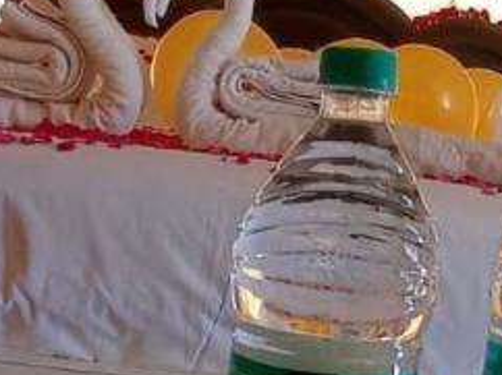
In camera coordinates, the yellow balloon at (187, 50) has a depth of 320 cm.
